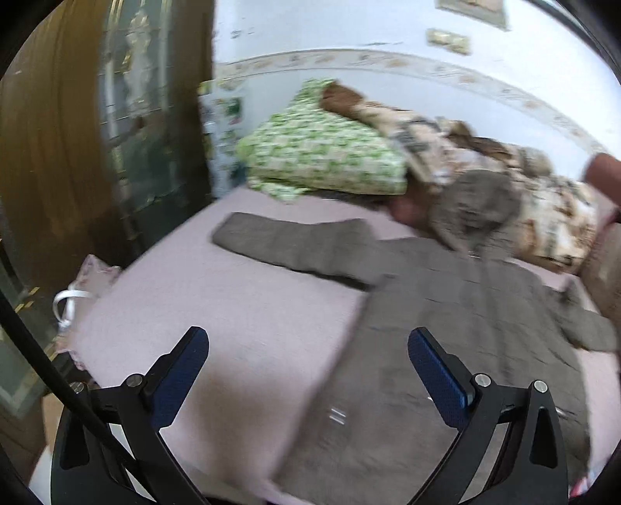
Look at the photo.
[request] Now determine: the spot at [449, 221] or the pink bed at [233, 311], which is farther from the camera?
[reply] the spot at [449, 221]
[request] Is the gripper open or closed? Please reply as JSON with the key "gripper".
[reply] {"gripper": "open"}
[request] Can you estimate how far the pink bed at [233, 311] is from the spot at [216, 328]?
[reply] around 4.2 cm
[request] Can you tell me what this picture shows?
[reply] A gripper with blue pads is held open over a pale pink bed where a grey-brown hooded coat is spread out, with a green patterned pillow and a heap of patterned bedding against the wall.
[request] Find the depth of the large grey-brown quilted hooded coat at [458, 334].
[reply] around 30.1 cm
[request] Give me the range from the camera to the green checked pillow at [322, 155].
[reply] around 62.0 cm
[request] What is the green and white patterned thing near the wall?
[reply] It is a pillow.
